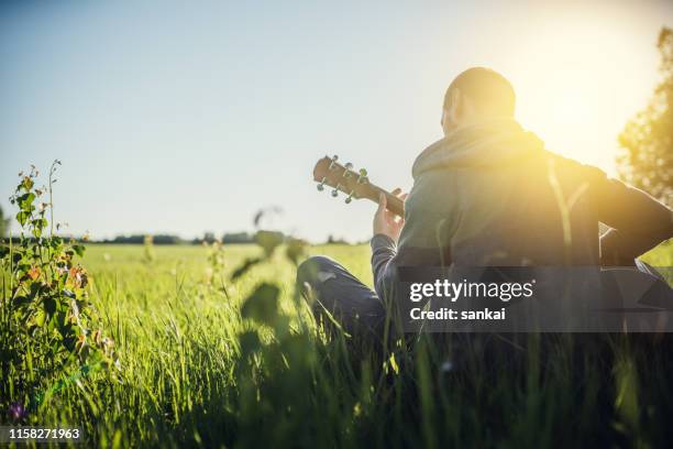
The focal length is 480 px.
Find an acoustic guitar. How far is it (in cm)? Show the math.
Location: (352, 184)
Edges: (316, 166), (404, 208)
Apparent span = √((404 − 316)² + (208 − 166)²) = 98 px
Actual span ≈ 26.2 cm
Distance = focal length × actual span ÷ apparent span = 480 × 26.2 ÷ 98 = 128.3 cm
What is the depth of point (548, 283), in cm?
79.8
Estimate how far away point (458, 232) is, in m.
0.849
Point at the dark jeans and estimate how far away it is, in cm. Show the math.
Location: (353, 295)
Edges: (304, 295), (666, 288)
Apparent span = √((666 − 304)² + (295 − 288)²) = 362 px
Actual span ≈ 73.7 cm
Distance = focal length × actual span ÷ apparent span = 480 × 73.7 ÷ 362 = 97.7 cm
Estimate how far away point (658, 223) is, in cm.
99.0
